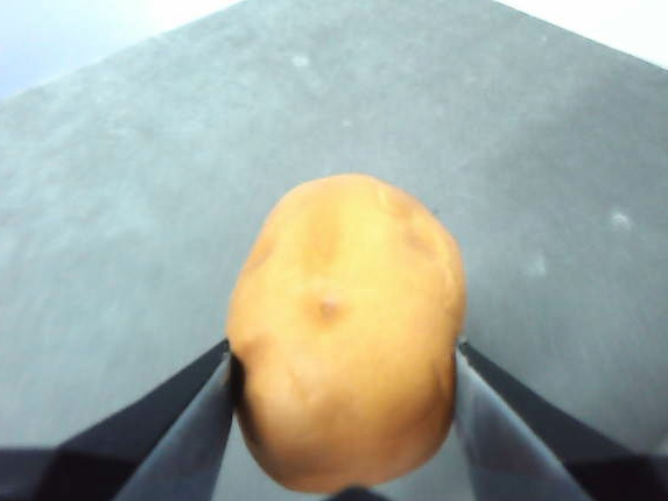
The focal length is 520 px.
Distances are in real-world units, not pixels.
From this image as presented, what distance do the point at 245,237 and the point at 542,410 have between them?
0.262 metres

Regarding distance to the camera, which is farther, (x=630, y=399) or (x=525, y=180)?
(x=525, y=180)

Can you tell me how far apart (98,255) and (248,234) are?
0.093m

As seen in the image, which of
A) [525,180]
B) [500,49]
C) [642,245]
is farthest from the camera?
[500,49]

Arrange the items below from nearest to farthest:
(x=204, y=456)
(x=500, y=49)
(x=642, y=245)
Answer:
(x=204, y=456) → (x=642, y=245) → (x=500, y=49)

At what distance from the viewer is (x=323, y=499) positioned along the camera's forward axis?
230 mm

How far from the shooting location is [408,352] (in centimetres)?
10.8

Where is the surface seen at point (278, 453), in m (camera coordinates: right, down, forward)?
(-0.011, 0.041, 0.107)

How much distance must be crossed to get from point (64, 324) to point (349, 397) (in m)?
0.251

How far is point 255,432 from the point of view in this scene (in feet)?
0.362

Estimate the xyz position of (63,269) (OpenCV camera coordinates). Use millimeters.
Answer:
(-164, 12, 326)

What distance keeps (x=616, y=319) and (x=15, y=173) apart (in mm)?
405

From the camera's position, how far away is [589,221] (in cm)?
33.1

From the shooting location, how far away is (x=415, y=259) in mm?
121

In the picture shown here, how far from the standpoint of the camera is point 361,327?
107mm

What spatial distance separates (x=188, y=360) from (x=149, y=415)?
0.656 feet

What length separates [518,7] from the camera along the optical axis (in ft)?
1.682

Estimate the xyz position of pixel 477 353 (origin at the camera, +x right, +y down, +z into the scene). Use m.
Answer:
(0.034, 0.024, 0.124)

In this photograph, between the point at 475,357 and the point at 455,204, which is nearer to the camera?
the point at 475,357

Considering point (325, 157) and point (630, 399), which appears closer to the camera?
point (630, 399)

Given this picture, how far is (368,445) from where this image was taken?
10.5 cm

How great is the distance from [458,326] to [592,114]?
344 millimetres

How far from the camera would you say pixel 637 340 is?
0.899 ft
